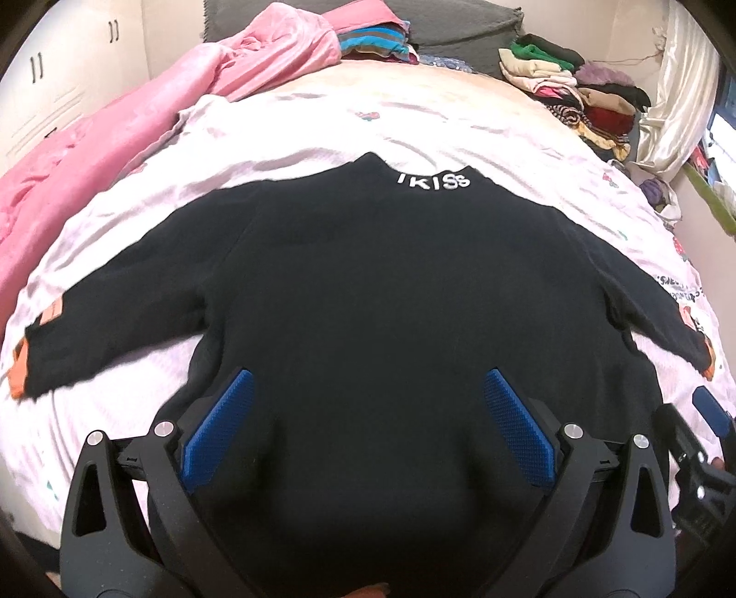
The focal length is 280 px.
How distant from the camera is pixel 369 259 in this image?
21.9cm

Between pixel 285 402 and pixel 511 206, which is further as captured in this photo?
pixel 511 206

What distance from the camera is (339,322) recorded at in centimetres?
19.0

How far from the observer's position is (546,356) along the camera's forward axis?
0.19 metres

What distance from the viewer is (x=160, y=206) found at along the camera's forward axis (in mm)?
259

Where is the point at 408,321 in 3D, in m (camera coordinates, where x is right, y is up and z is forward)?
(0.028, -0.019, 0.193)

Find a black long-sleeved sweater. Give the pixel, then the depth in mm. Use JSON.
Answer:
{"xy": [377, 294], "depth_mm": 202}

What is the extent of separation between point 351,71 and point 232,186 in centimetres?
98.2

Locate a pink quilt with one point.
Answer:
[92,137]

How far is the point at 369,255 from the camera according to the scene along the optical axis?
0.727 ft

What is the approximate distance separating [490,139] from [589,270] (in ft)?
1.14

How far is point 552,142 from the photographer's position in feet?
1.68

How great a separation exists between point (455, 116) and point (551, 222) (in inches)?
14.29

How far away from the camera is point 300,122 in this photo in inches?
15.42

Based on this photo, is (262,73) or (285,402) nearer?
(285,402)

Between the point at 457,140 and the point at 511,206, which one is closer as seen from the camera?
the point at 511,206

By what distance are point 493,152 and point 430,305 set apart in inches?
14.48

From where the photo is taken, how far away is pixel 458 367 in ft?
0.58

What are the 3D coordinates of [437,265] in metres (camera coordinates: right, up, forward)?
(0.057, 0.022, 0.225)
